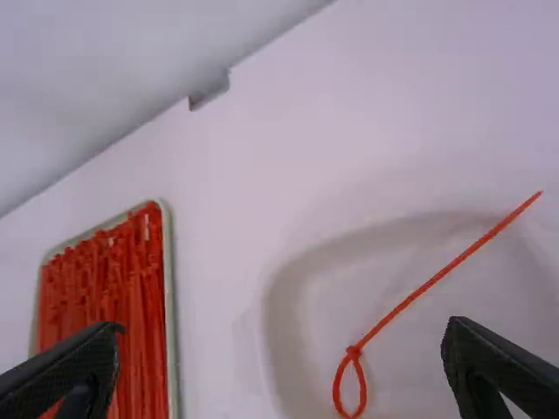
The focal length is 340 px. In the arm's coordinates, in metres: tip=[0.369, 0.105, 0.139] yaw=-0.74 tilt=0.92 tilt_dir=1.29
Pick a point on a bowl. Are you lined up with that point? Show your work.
Bowl: pixel (287, 289)
Spot straight below the gripper: (411, 334)
Offset right in the picture ≈ -0.087 m
Offset up in the picture ≈ 0.034 m
Picture right, in the arm's axes = (cos(yaw), sin(yaw)) = (cos(-0.74), sin(-0.74)) = (0.738, -0.674)
Picture up, in the arm's axes = (-sin(yaw), cos(yaw)) = (0.674, 0.738)
Move = offset right * picture right + offset up * picture up = -0.087 * (0.738, -0.674) + 0.034 * (0.674, 0.738) = (-0.041, 0.084) m
Goal = tip + move = (0.369, 0.105) + (-0.041, 0.084) = (0.328, 0.189) m
Length of the move = sqrt((-0.041)^2 + 0.084^2) = 0.093 m
Lined up (within 0.02 m)? 0.093 >= 0.02, so no
